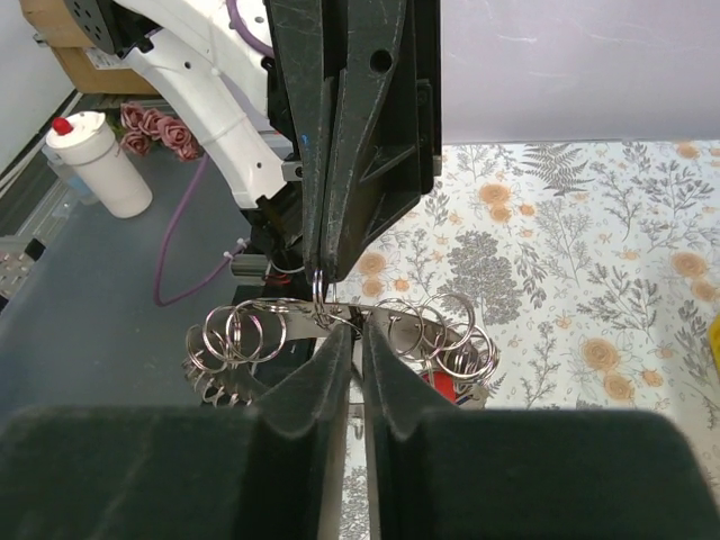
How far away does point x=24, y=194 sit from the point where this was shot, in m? 2.129 m.
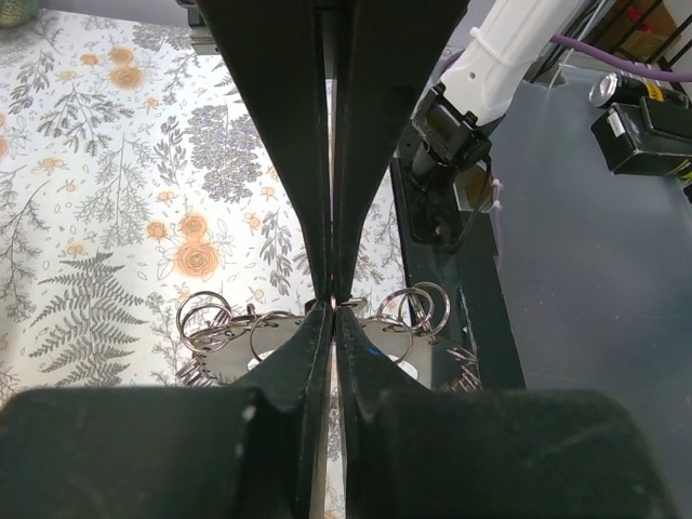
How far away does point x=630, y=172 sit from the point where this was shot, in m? 0.667 m.
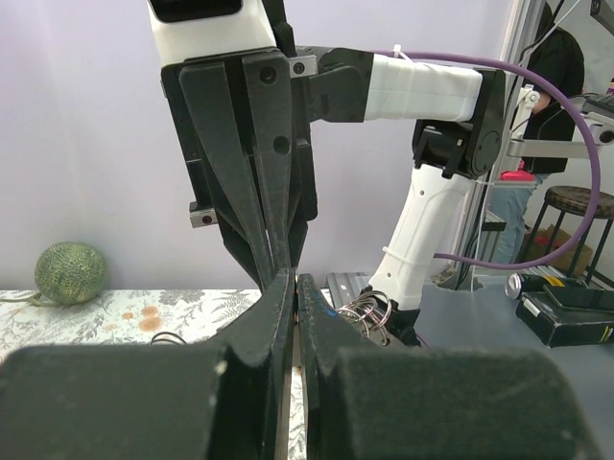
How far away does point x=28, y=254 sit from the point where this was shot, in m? 0.769 m.
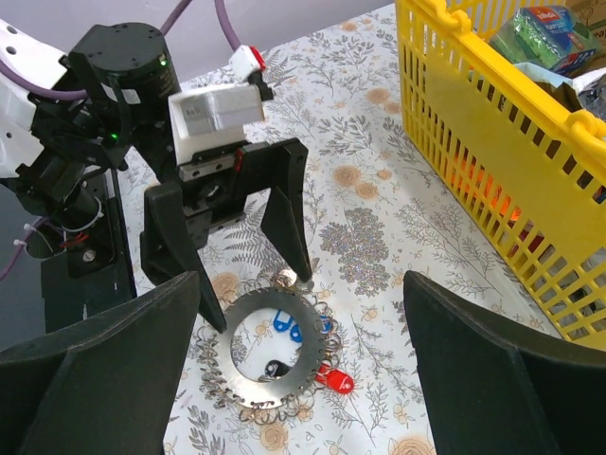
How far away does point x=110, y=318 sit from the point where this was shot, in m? 0.093 m.
